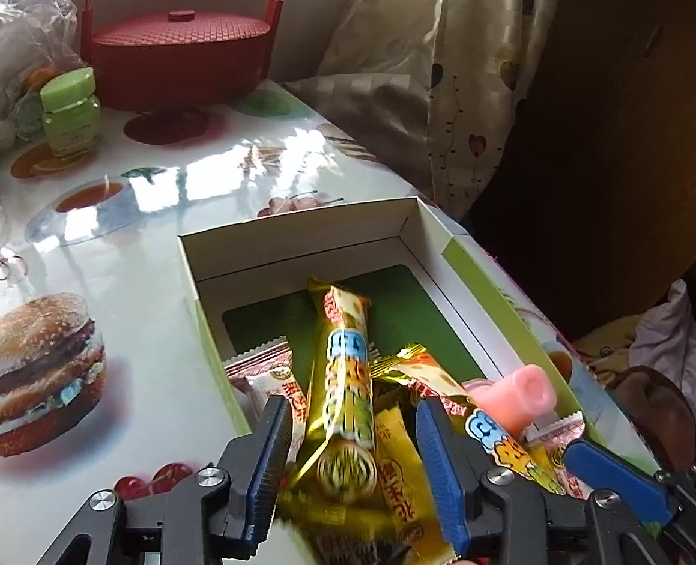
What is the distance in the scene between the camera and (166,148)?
0.864ft

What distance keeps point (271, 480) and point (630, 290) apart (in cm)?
95.3

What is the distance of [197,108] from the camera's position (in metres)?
0.320

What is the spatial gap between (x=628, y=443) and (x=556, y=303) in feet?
2.526

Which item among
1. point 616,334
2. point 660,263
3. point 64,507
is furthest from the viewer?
point 616,334

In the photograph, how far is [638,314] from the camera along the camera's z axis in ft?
2.345

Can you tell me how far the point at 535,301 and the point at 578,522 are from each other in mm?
966

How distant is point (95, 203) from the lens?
0.206 metres

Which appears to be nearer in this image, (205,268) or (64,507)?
(64,507)

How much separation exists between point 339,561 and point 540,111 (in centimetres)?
86.2

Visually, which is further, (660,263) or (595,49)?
(660,263)

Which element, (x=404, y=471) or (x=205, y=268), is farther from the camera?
(x=205, y=268)

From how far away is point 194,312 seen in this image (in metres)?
0.156

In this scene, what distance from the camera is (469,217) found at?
784 mm

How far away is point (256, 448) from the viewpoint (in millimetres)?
86

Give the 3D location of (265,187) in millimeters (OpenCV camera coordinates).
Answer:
(-60, -70, 257)

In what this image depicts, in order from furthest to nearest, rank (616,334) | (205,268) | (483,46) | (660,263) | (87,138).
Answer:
(616,334)
(660,263)
(483,46)
(87,138)
(205,268)

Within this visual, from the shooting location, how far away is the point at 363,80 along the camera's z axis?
0.552 metres

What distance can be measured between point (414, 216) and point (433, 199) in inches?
14.74

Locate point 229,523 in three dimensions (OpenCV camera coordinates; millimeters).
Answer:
(-26, 50, 63)

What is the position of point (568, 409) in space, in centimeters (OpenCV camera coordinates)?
(11.7, 6.5, 16.2)

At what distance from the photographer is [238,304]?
0.182m

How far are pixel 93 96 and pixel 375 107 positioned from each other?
43.3cm
